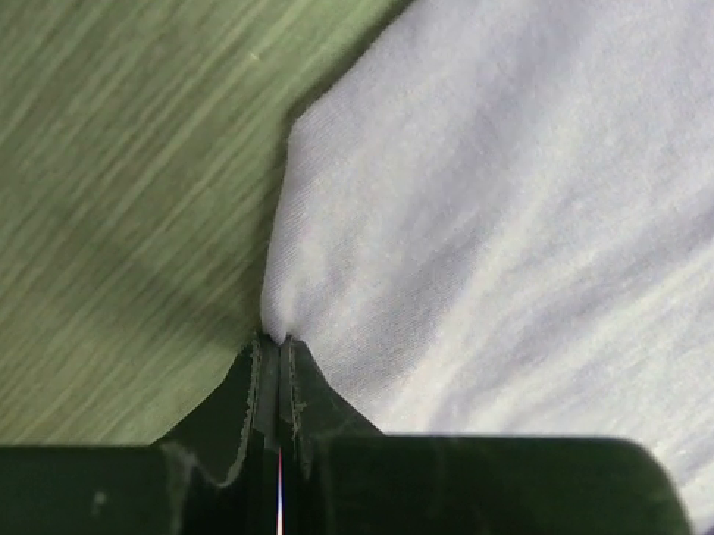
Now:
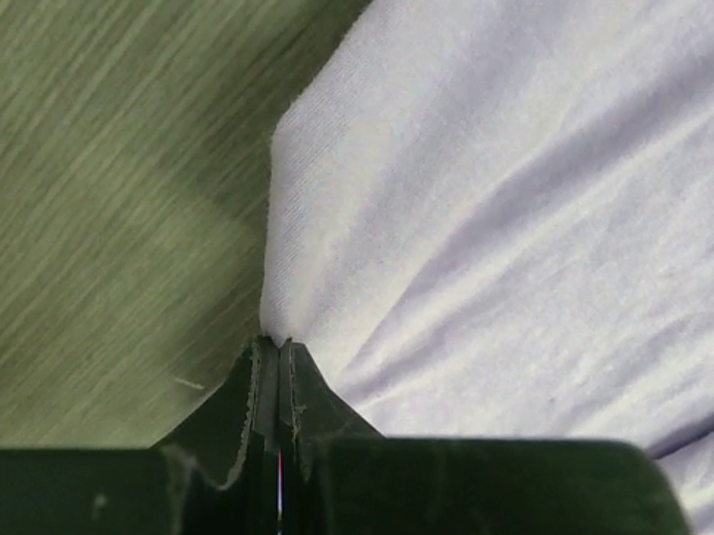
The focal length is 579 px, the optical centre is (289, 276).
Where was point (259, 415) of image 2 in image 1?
on the gripper
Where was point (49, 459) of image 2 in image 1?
on the gripper
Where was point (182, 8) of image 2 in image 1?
[243, 107]
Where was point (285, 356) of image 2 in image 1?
on the gripper
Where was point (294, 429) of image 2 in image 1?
on the gripper
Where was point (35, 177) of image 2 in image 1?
[58, 301]
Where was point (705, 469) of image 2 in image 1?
out of view
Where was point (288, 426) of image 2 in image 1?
on the gripper
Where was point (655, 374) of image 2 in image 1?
out of view
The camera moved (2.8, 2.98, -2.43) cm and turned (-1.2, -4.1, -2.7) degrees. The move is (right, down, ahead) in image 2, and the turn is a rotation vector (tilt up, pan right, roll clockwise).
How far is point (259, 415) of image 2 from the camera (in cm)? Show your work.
Match in image 1: it moves with the camera, so can't triangulate
Estimated depth ≈ 9.1 cm
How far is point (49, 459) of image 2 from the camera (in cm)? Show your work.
Match in image 1: it moves with the camera, so can't triangulate
Estimated depth ≈ 3.3 cm
